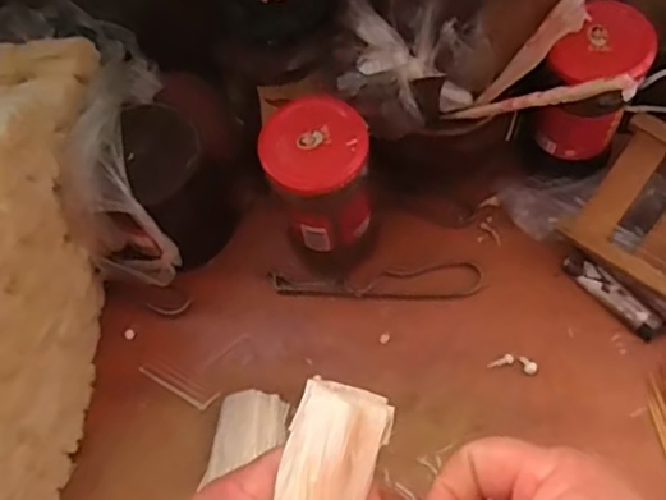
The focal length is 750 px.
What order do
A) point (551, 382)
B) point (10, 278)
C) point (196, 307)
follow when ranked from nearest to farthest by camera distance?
point (10, 278) → point (551, 382) → point (196, 307)

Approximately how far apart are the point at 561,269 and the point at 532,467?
0.886 feet

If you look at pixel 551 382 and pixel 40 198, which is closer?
pixel 40 198

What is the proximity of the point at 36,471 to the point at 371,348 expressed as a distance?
0.228m

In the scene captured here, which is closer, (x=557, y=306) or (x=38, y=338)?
(x=38, y=338)

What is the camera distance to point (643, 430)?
1.557 feet

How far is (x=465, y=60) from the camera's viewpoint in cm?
44.6

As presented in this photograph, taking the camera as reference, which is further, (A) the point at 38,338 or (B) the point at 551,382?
(B) the point at 551,382

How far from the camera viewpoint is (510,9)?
422mm

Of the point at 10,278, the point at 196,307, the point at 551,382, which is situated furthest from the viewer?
the point at 196,307

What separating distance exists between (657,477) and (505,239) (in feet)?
0.608

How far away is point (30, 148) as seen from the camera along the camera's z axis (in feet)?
1.418

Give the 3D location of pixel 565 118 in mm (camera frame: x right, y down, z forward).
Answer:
(152, -86, 483)

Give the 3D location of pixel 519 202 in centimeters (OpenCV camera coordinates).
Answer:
(13.6, -3.4, 54.0)

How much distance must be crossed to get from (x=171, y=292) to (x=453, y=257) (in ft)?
0.674

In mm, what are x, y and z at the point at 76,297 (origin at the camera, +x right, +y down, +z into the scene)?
(-169, 31, 494)

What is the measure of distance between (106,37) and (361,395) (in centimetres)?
33.6

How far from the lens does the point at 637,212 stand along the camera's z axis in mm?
520

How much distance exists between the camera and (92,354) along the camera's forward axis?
20.63 inches

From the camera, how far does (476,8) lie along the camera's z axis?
1.461 feet

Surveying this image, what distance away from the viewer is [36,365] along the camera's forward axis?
1.466 ft

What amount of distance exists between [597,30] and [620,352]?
0.212 m

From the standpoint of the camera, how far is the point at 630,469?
1.526ft
